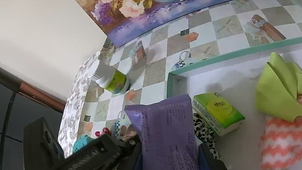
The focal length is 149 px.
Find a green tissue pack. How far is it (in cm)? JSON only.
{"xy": [218, 113], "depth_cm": 17.8}
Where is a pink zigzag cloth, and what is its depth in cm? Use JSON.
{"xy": [296, 137], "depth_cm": 11.2}
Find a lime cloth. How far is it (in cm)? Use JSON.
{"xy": [283, 92], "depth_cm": 14.6}
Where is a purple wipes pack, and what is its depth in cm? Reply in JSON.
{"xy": [167, 150], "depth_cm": 10.5}
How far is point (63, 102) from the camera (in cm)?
131.5
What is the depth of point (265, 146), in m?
0.14
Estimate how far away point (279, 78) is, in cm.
15.0
